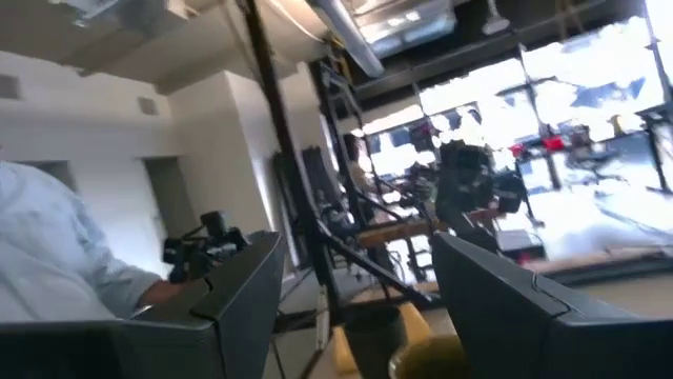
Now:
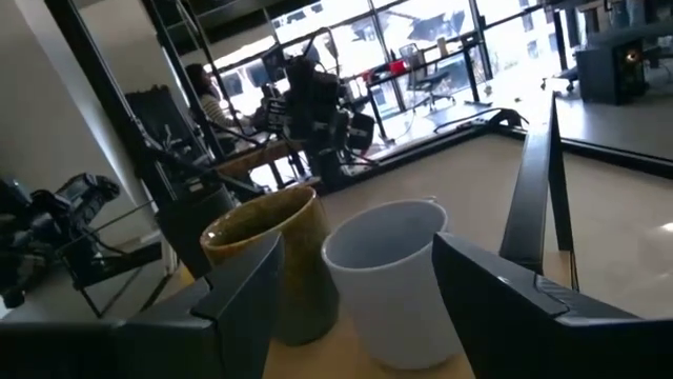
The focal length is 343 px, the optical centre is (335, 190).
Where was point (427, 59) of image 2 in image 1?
[594, 137]
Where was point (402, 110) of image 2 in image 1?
[555, 186]
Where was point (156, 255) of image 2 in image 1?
[309, 323]
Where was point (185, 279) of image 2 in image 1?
[336, 360]
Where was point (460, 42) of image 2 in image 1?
[642, 120]
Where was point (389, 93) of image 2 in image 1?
[540, 167]
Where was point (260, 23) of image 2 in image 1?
[408, 95]
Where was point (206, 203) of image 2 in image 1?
[389, 331]
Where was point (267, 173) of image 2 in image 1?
[404, 246]
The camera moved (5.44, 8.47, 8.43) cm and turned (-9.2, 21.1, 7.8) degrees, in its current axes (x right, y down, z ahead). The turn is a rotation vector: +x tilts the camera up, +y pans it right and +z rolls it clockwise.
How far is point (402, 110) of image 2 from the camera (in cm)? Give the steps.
In image 1: (555, 186)
Lens distortion: small
With the camera's turn undone = (555, 186) rotated by (9.2, -21.1, -7.8) degrees = (402, 116)
Shift in y = 116 - 110 = 6 px, too small to triangulate
Estimated depth: about 420.7 cm
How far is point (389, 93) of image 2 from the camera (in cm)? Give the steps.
In image 1: (540, 167)
Lens distortion: small
With the camera's turn undone = (540, 167) rotated by (9.2, -21.1, -7.8) degrees = (390, 100)
Shift in y = 100 - 93 = 7 px, too small to triangulate
Estimated depth: about 418.9 cm
